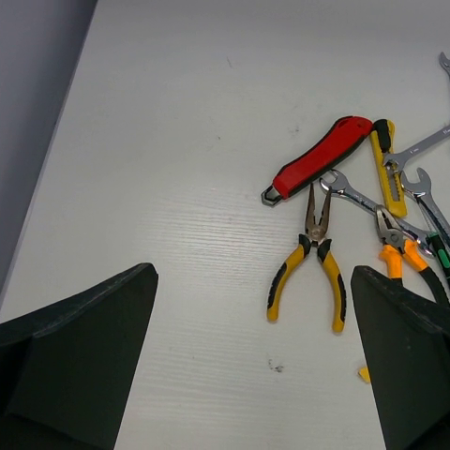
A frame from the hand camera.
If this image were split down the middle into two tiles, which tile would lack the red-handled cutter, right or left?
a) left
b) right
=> a)
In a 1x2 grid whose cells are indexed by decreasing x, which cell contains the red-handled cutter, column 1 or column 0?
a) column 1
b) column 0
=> b)
